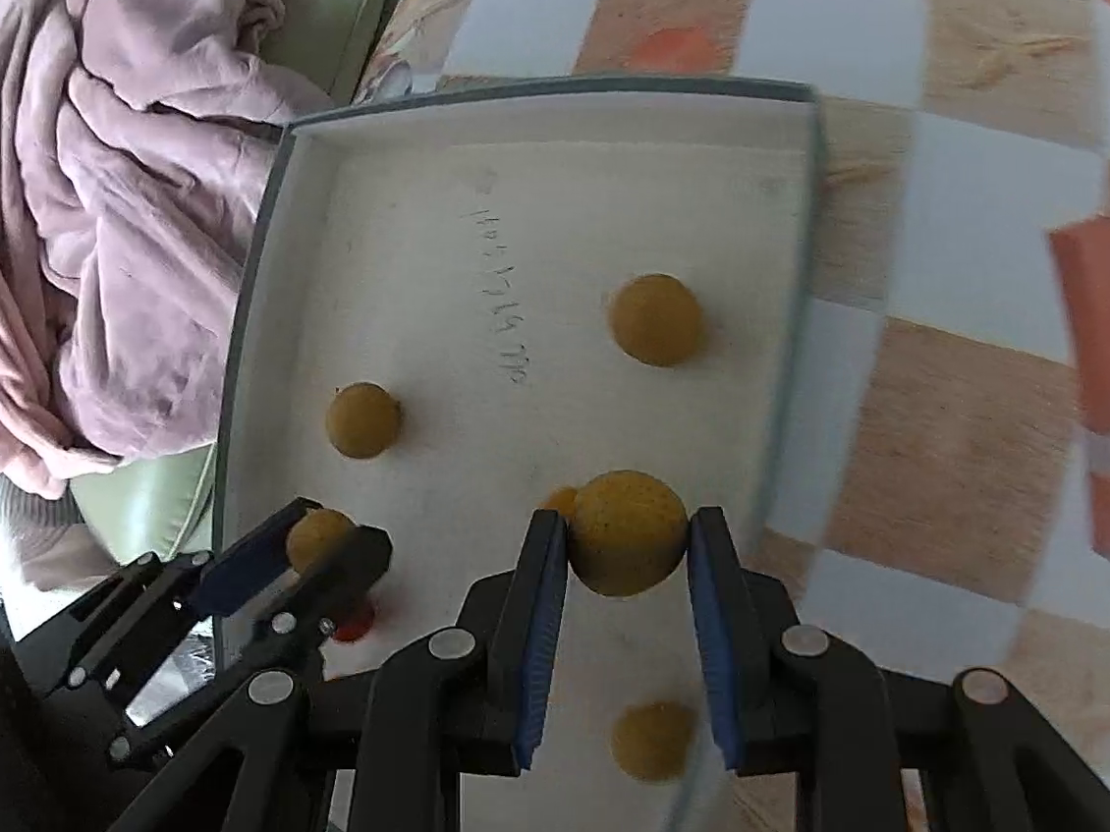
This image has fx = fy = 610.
1. Is the brown fruit @ (657,320) narrow enough to be grasped by fingers that can open only to 40 mm? Return a boolean.
true
2. What horizontal direction, left or right, takes the tray @ (444,245) to the brown fruit @ (657,320) in this picture?
right
